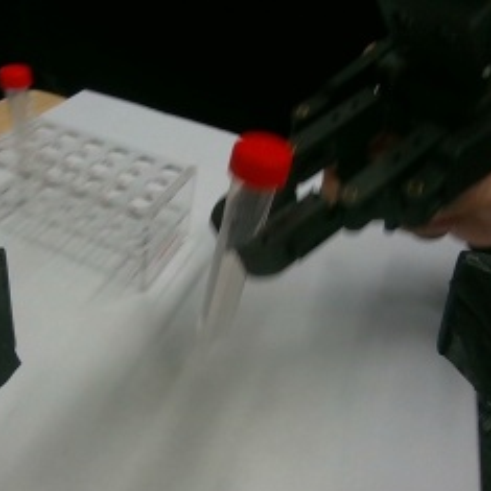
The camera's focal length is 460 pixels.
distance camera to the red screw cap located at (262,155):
6 inches
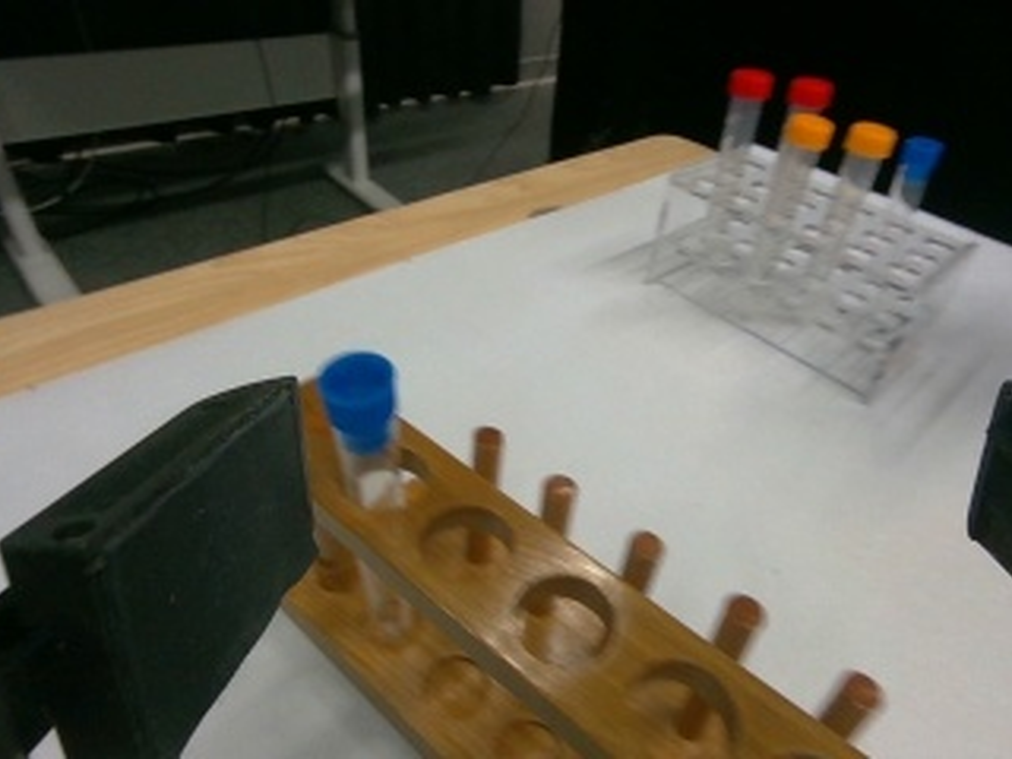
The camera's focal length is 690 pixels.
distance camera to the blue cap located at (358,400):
6 inches
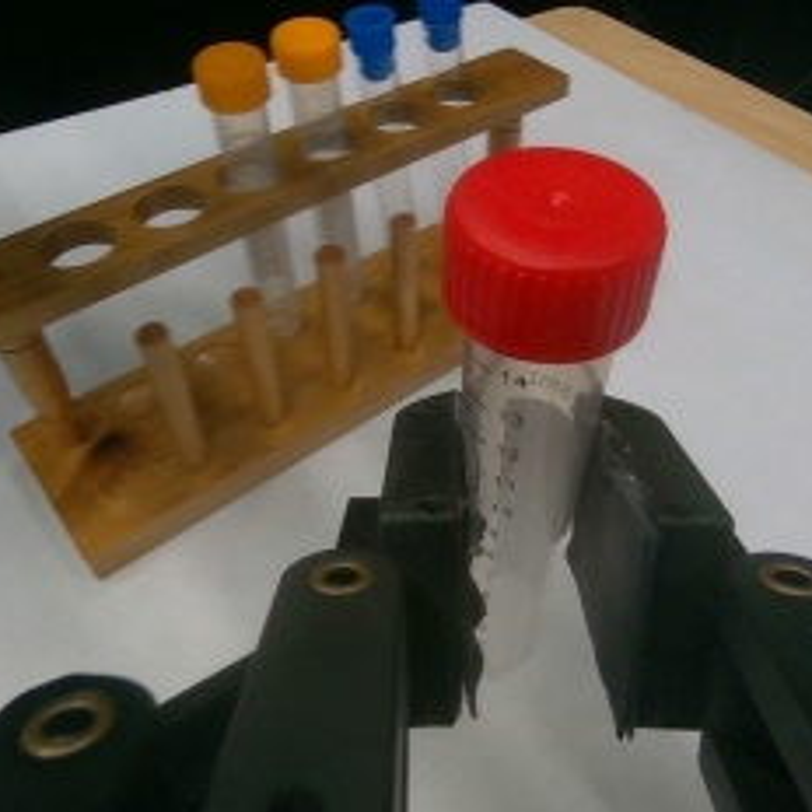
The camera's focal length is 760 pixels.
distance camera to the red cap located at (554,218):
2 inches
